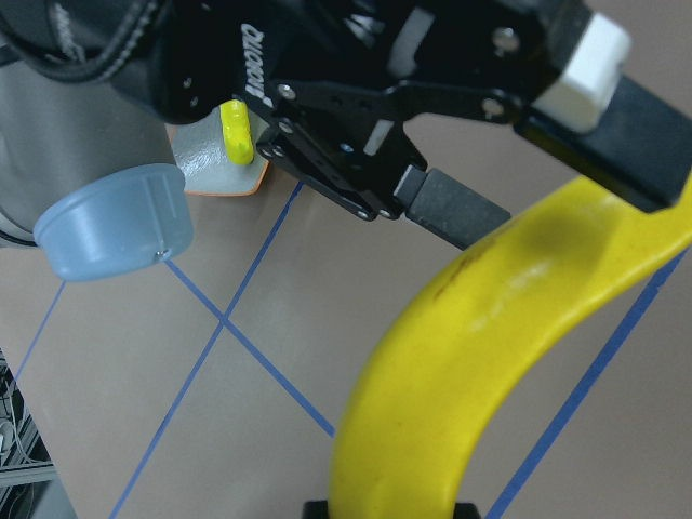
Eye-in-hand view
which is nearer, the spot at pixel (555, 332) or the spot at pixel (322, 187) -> the spot at pixel (555, 332)
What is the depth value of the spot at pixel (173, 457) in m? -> The depth is 0.676 m.
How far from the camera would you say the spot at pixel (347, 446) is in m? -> That's 0.133 m.
